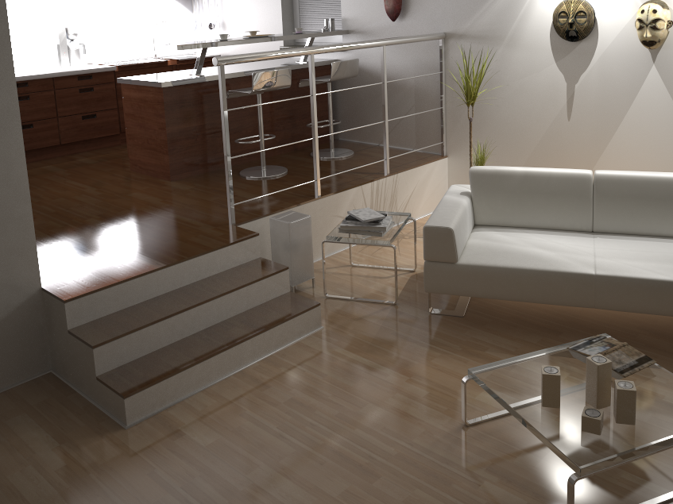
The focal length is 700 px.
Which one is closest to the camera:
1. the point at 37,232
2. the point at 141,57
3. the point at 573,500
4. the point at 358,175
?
the point at 573,500

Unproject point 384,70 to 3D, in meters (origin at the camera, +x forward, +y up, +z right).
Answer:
(5.10, 1.36, 0.36)

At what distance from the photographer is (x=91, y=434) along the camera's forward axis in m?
3.21

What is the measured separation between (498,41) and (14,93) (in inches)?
140

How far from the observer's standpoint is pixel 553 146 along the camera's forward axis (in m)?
5.19

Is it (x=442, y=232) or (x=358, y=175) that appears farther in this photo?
(x=358, y=175)

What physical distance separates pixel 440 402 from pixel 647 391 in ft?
2.90

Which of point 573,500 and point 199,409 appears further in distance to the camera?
point 199,409

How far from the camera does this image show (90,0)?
6930 mm

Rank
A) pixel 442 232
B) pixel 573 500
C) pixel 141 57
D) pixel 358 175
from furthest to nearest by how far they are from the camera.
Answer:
pixel 141 57
pixel 358 175
pixel 442 232
pixel 573 500

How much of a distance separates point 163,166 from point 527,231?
9.44 feet

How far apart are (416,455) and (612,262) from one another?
1.53 metres

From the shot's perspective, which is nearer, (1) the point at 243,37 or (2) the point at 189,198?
(2) the point at 189,198

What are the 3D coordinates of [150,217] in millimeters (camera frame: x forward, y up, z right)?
(4608, 231, -1221)

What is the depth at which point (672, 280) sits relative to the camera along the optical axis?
3.51m

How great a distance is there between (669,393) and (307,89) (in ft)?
14.1

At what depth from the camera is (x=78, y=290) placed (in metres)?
3.51

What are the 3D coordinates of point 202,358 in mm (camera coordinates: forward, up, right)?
(3468, -495, -640)

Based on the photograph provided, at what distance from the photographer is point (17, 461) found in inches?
120

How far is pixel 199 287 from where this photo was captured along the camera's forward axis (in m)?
3.87

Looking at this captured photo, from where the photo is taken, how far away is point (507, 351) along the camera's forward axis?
3708mm

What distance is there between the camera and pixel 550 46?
495cm

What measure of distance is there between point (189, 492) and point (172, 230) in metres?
1.87
